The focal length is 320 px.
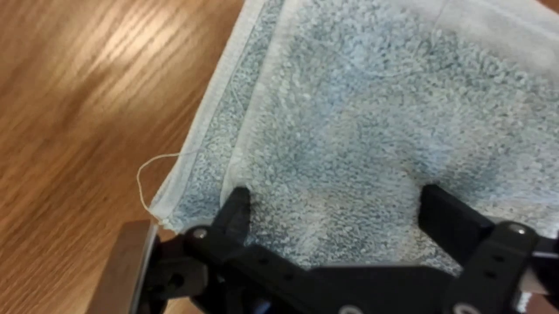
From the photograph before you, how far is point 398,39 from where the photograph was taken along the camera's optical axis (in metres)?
0.135

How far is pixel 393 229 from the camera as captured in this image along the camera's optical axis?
0.156m

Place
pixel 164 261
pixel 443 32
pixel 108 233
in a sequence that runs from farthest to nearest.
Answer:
pixel 108 233 > pixel 443 32 > pixel 164 261

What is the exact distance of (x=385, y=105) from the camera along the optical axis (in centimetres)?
14.1

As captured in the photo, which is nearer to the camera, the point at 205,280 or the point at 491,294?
the point at 491,294

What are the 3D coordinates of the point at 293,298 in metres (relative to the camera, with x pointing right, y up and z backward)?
(0.003, -0.033, -0.076)

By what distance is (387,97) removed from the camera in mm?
140

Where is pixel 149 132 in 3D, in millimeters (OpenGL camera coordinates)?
(-62, 12, -153)

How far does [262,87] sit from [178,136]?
0.048 meters

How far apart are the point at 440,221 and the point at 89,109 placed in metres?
0.165

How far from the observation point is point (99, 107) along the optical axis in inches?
5.91

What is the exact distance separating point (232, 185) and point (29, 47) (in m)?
0.109

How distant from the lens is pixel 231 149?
149mm

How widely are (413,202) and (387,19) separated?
8.3 centimetres

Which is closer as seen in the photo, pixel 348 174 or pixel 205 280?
pixel 205 280

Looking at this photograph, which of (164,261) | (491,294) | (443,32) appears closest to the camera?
(491,294)

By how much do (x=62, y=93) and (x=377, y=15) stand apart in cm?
14.5

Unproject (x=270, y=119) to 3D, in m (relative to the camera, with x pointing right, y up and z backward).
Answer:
(-0.004, 0.017, -0.143)

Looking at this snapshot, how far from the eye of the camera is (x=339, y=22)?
5.24 inches

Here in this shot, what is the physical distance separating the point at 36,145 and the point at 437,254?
20.3 cm

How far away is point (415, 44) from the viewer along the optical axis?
136 millimetres

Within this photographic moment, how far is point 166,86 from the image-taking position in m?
0.147
